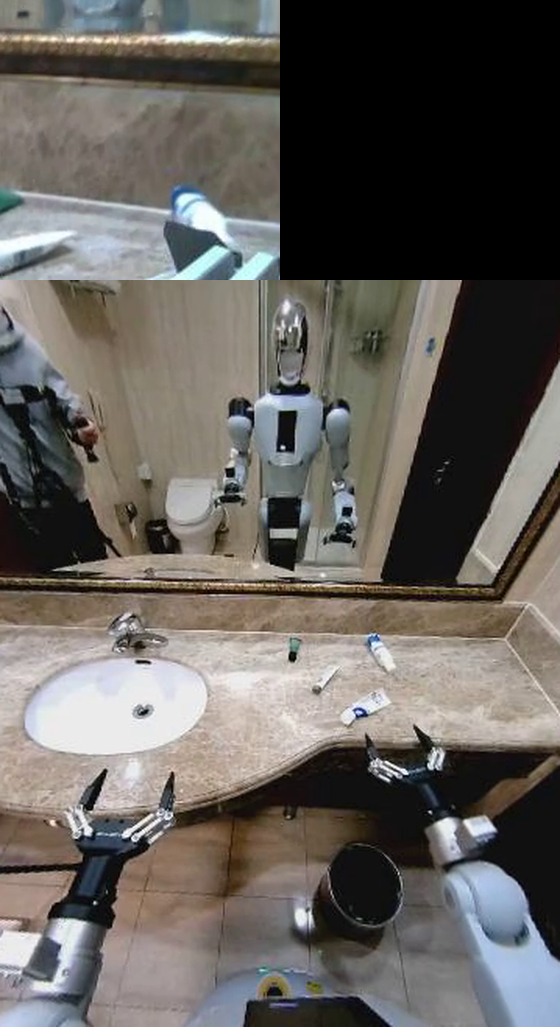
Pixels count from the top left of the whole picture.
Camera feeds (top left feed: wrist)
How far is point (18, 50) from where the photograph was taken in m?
0.603

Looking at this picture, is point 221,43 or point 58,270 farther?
point 221,43

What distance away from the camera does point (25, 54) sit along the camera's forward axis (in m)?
0.604

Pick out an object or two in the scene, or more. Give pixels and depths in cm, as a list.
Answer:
- thin pale tube [19,254]: 40.8 cm

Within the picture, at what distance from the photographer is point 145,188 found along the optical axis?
2.030ft

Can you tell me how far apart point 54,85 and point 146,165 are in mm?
153

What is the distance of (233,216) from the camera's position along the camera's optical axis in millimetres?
615

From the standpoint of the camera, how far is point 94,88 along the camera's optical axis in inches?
24.08

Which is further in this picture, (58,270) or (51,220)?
(51,220)

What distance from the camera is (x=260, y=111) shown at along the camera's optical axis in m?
0.602

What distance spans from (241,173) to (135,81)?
161 mm

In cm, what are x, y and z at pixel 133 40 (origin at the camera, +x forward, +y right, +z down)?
(59.2, -1.1, -9.9)

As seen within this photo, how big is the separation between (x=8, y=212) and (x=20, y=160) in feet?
0.298

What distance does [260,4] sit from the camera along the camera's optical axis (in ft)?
7.222

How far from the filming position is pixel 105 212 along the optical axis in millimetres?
589

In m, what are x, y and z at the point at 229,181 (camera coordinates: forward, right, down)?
(0.612, 0.110, 0.039)

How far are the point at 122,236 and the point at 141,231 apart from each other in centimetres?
2.8
